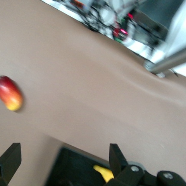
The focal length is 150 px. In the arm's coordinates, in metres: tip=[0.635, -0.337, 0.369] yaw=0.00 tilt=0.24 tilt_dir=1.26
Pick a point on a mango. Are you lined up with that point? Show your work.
Mango: at (9, 93)
Where the gripper would land: (64, 127)
Gap right in the image ≈ -0.175 m
Gap up in the image ≈ 0.116 m
Image right, in the arm's axes = (cos(yaw), sin(yaw)) = (cos(0.00), sin(0.00)) = (1.000, 0.000)
Image up, in the arm's axes = (-sin(yaw), cos(yaw)) = (0.000, 1.000)
Move = gap right × image right + gap up × image up = -0.175 × (1.000, 0.000) + 0.116 × (0.000, 1.000) = (-0.175, 0.116) m
New position = tip + move = (0.635, -0.337) + (-0.175, 0.116) = (0.460, -0.221) m
Length of the move = √((-0.175)² + 0.116²) = 0.210 m
Lined up (within 0.02 m)? 0.210 ≥ 0.02, so no
